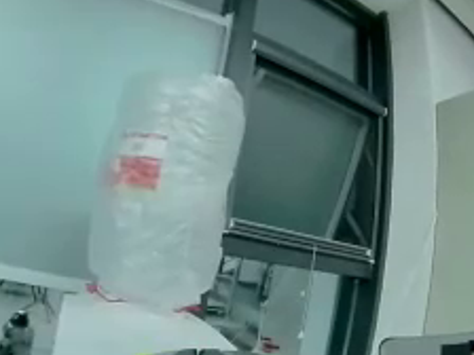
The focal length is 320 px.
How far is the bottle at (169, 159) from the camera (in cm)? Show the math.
Actual span ≈ 45.3 cm
Opposite edges: (142, 306), (186, 75)
Span in pixels = sqrt((186 - 142)^2 + (306 - 75)^2) = 235 px
Distance = focal length * actual span / span in pixels = 320 * 45.3 / 235 = 61.7 cm
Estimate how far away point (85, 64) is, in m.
1.195
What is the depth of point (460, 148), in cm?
126.7
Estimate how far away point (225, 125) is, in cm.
63.9
